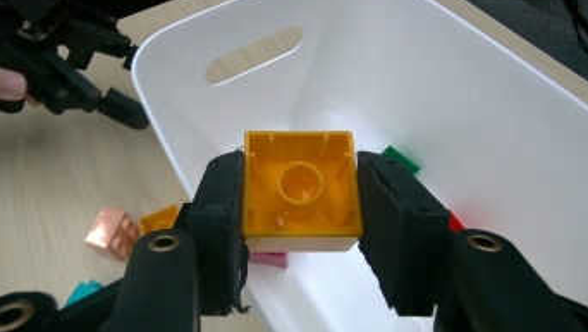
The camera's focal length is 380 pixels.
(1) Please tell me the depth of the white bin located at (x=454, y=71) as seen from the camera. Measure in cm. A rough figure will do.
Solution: 24 centimeters
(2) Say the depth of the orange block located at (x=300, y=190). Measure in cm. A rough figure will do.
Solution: 11 centimeters
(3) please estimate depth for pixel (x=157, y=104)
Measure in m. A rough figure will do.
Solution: 0.22 meters
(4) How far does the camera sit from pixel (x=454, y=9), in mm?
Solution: 467 millimeters
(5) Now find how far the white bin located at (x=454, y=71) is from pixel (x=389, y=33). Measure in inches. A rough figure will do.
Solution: 2 inches
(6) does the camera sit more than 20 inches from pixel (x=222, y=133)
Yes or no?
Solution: no
